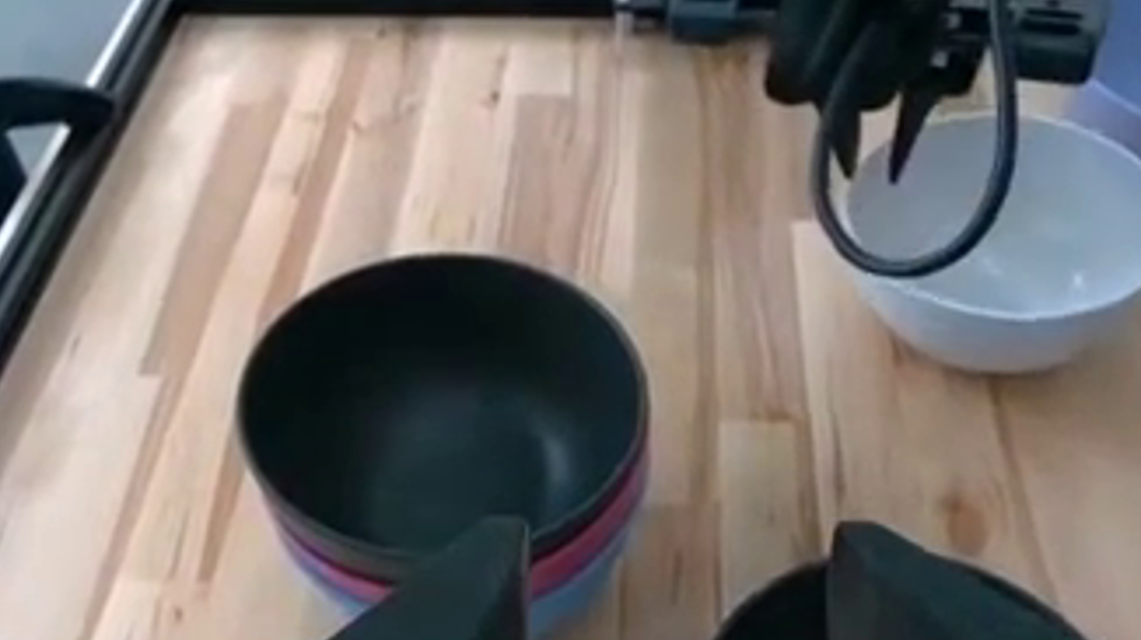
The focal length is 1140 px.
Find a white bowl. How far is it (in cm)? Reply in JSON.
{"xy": [1002, 316], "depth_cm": 48.9}
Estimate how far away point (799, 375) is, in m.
0.571
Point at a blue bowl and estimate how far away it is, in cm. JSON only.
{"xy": [568, 599], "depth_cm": 42.2}
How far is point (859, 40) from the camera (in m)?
0.438
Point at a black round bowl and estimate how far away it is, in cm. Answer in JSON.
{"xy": [442, 386], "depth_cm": 49.4}
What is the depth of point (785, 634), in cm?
41.0
